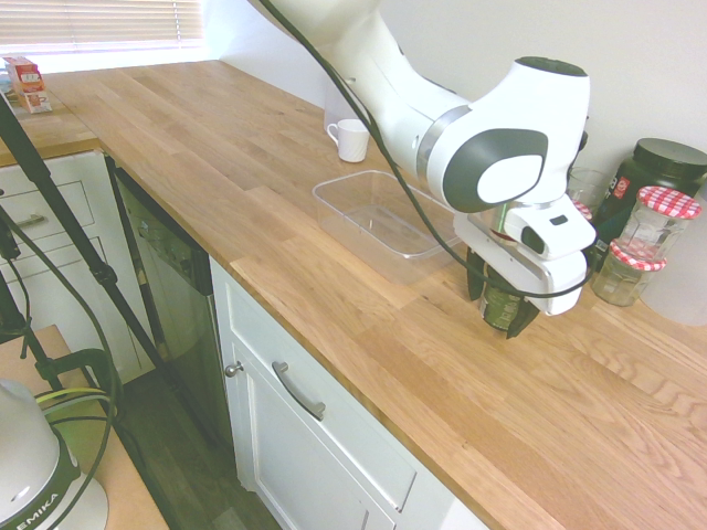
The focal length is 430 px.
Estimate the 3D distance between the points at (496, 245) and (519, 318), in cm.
9.9
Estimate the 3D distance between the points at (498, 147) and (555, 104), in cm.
7.2
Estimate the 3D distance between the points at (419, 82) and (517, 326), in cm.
32.5
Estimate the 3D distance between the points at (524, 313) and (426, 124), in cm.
27.3
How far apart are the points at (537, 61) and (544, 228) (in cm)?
16.1
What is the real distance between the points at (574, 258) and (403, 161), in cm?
20.9
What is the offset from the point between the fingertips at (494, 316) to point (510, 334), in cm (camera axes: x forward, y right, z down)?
-4.4, 0.8, 1.8
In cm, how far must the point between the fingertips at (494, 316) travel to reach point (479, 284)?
5.0
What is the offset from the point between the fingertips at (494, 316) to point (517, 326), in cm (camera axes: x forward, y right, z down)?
-6.3, 1.0, 0.5
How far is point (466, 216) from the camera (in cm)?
58.3
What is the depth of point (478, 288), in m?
0.638
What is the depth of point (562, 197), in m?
0.461
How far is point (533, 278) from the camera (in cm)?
49.5
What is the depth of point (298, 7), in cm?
25.5
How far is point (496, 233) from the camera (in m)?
0.511
